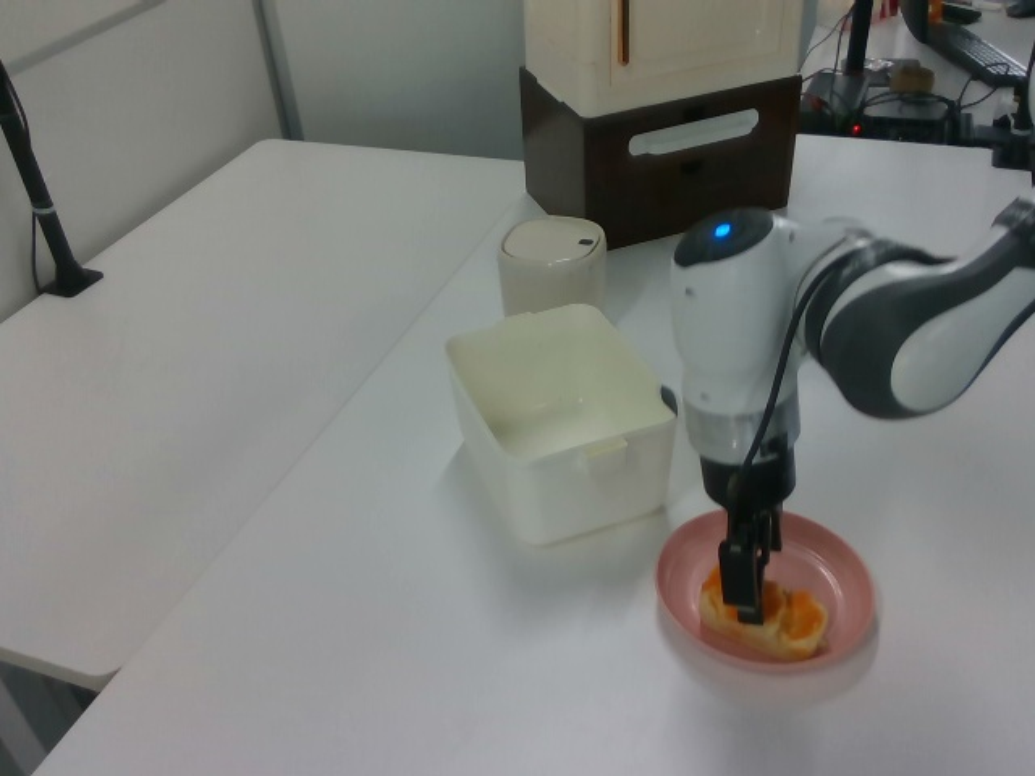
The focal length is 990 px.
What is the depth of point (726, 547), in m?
0.778
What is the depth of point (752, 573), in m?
0.780
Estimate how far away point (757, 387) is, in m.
0.715
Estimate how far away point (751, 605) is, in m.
0.792
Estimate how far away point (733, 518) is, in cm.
79.4
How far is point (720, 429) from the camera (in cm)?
73.8
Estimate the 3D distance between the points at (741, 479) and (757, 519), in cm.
4.7
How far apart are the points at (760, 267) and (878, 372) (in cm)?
10.5
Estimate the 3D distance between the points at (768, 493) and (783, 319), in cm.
15.4
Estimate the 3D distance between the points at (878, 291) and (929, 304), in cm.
3.4
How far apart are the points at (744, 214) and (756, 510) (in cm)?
23.8
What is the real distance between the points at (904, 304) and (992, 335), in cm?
6.5
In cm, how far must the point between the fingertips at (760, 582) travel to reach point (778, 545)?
4.4
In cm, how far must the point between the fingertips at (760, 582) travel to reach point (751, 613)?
6.0
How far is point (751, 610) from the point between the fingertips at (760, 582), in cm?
6.1
